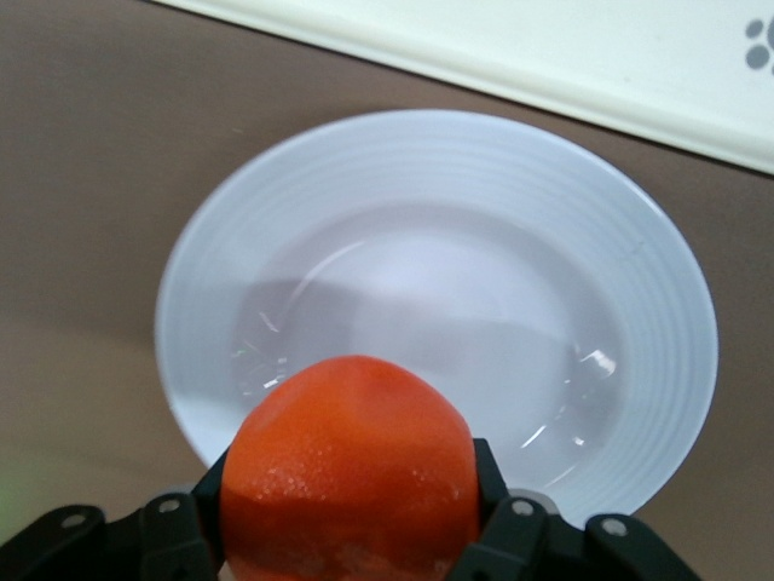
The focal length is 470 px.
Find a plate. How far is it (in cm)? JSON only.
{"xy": [659, 303], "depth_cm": 16.8}
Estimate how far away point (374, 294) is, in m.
0.195
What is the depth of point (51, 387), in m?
0.254
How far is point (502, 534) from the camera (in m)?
0.100
